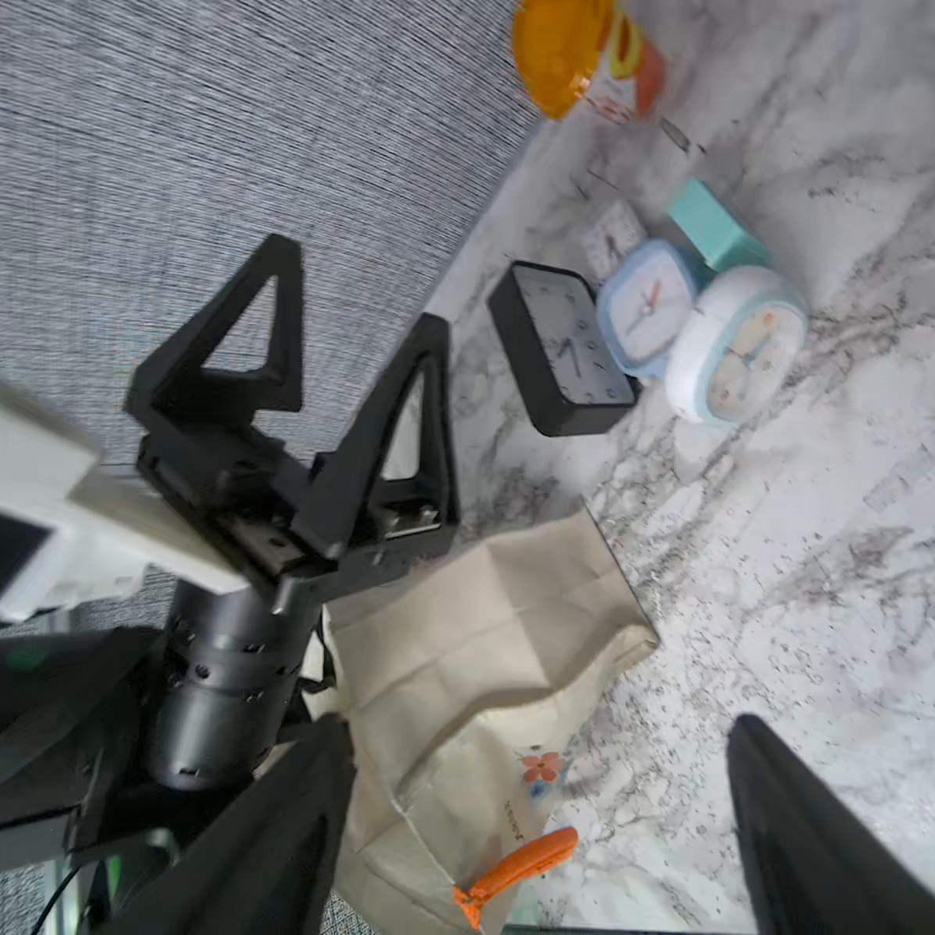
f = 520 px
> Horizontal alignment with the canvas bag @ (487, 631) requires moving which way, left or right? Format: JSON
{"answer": "left"}
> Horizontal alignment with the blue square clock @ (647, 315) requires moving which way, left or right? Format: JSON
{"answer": "right"}
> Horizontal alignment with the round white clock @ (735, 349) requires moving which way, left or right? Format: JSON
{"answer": "right"}
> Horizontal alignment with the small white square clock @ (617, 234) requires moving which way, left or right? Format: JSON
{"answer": "right"}
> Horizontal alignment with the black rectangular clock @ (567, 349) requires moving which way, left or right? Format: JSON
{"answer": "right"}
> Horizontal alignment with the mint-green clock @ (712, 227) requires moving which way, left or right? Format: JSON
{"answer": "right"}
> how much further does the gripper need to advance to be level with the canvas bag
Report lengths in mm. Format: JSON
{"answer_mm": 256}
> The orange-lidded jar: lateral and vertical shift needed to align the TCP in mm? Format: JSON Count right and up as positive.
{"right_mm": 9, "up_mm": 167}
